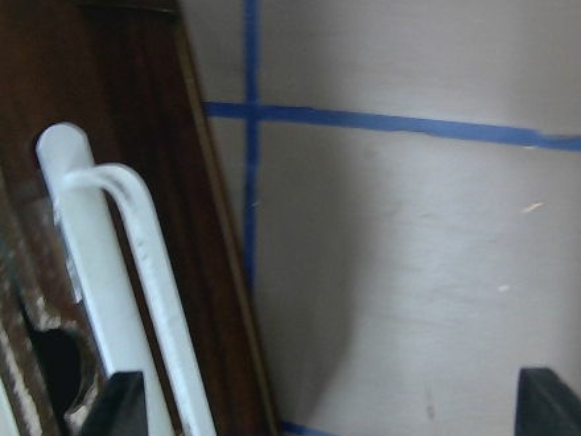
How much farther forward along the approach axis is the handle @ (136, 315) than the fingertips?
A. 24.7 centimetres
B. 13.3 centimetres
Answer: B
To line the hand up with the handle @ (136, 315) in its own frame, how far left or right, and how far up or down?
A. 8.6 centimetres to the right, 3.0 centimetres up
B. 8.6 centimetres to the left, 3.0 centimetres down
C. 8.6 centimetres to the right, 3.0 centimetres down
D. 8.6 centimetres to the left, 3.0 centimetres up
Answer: B
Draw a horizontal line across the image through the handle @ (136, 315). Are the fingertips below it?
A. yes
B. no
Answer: A
